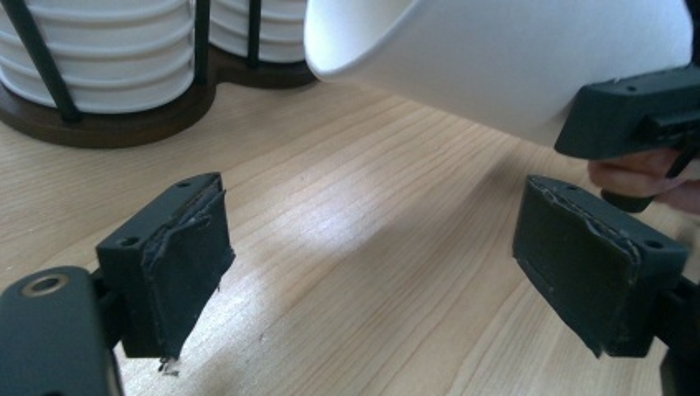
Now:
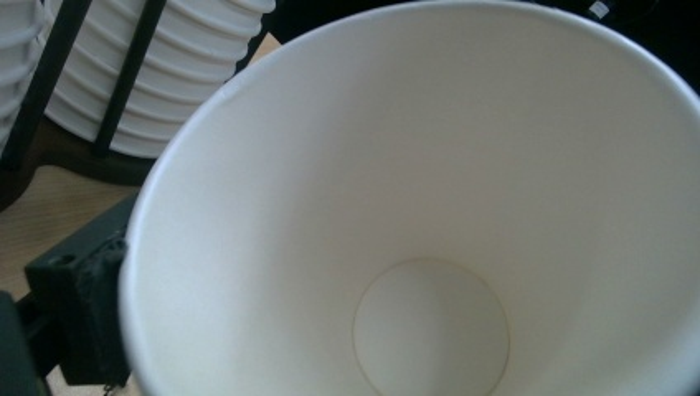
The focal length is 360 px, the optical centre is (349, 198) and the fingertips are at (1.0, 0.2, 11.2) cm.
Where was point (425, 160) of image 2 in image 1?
out of view
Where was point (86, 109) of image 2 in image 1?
[235, 28]
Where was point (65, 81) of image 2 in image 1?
[216, 8]
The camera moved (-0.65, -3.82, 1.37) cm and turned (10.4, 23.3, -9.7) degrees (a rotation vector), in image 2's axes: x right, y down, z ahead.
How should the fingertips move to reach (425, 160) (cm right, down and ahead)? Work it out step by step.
Match in image 1: out of view, so can't triangulate
Depth by eye ~ 11.5 cm
Right of the camera = (x - centre x) * depth / focal length = (425 - 349) * 11.5 / 360 = 2.4 cm
Down from the camera = (y - centre y) * depth / focal length = (160 - 198) * 11.5 / 360 = -1.2 cm
From the fingertips = (right, down, depth) - fingertips = (2.4, -1.2, 11.5) - (1.0, 0.2, 11.2) = (1.4, -1.4, 0.3) cm
Would the fingertips close on that exact spot? maybe
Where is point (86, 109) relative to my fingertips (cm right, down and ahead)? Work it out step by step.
Match in image 1: (235, 28)
Lens distortion: small
Corrected for the turn = (235, 28) rotated by (-10.4, -23.3, 9.7) degrees = (91, 43)
Disparity in y = 43 - 109 = -66 px
Pixels from centre = 43 - 198 = -155 px
Depth = (focal length * move down - pixels from centre * move ahead) / disparity = (360 * (-3.82) - (-155) * 1.37) / (-66) = (-1375.2 - (-212.35)) / (-66) = -1162.85 / (-66) = 17.6 cm
Right of the camera ~ -13.0 cm
Down from the camera ~ -4.4 cm
From the fingertips = (right, down, depth) - fingertips = (-13.0, -4.4, 17.6) - (1.0, 0.2, 11.2) = (-14.0, -4.6, 6.4) cm
Would the fingertips close on that exact spot? no
